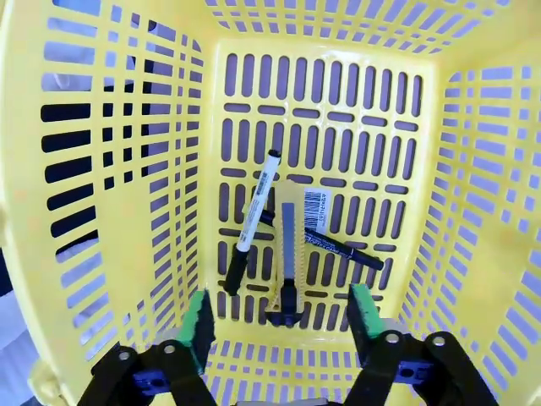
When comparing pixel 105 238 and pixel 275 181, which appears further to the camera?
pixel 275 181

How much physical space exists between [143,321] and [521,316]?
22.7cm

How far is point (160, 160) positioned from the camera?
0.181 meters

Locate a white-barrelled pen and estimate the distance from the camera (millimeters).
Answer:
(256, 207), 234 millimeters

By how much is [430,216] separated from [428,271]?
4.6 cm

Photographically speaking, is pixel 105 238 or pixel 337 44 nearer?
pixel 105 238

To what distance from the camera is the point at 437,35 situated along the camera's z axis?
15.5 cm

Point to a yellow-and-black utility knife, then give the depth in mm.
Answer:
(287, 253), 242 mm

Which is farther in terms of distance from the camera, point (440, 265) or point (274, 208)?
point (274, 208)

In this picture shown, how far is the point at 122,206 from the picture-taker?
14.9 centimetres

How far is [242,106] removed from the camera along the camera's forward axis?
0.773 feet

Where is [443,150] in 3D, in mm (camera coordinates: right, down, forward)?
(137, -44, 211)

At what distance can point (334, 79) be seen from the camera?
224 mm

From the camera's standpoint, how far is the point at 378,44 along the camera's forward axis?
0.195 meters

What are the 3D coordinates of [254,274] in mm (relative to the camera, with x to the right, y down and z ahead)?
(-13, 63, 277)

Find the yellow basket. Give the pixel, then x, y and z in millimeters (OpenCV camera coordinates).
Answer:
(449,101), at (140, -81, 200)

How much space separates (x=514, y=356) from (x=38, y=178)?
0.788ft

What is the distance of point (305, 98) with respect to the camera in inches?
8.94

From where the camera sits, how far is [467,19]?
12.2 cm

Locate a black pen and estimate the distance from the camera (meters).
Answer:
(335, 244), 0.252 meters

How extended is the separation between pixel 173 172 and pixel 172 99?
0.050m
